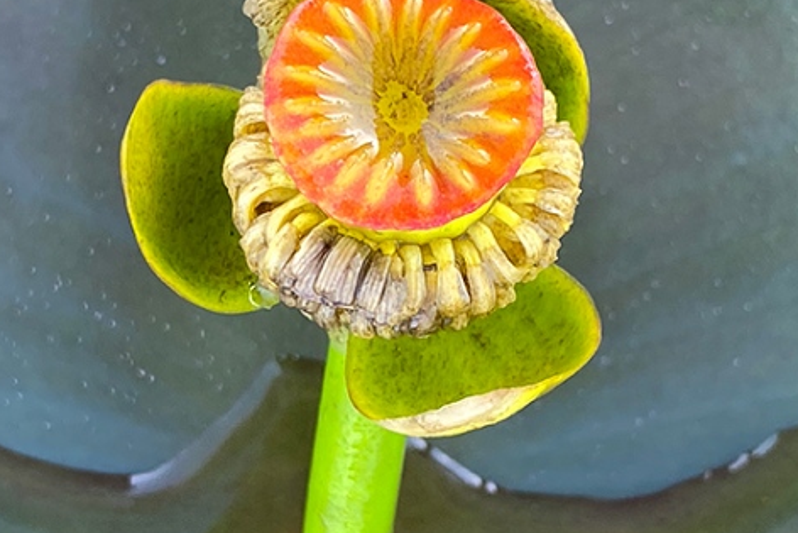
[request] How far from the camera would you say the red stigmatic disc is?
(1) 9 cm
(2) 1 cm
(3) 4 cm
(4) 2 cm
[reply] (1)
